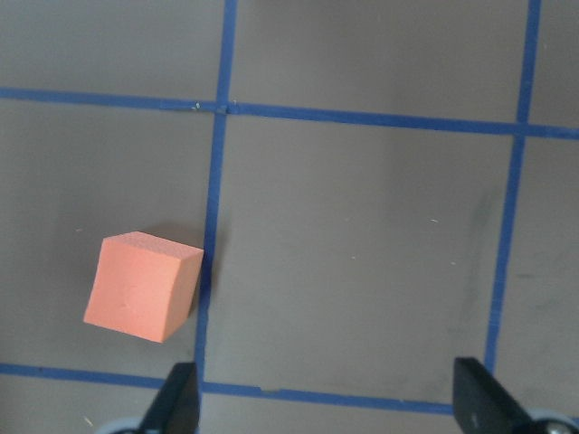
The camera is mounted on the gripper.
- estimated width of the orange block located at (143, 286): 8 centimetres.
